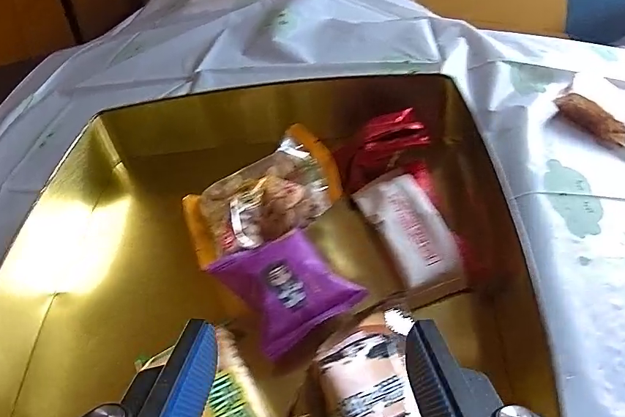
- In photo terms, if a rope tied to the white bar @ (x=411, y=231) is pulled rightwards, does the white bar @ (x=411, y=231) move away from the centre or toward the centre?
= away from the centre
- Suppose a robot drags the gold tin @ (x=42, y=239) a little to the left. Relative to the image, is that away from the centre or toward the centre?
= away from the centre
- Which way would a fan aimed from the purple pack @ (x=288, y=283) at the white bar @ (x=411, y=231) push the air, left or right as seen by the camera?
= right
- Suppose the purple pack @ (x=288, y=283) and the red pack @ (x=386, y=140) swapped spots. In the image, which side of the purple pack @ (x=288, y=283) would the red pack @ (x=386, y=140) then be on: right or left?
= left
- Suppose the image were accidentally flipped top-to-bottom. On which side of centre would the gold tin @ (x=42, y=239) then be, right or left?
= left
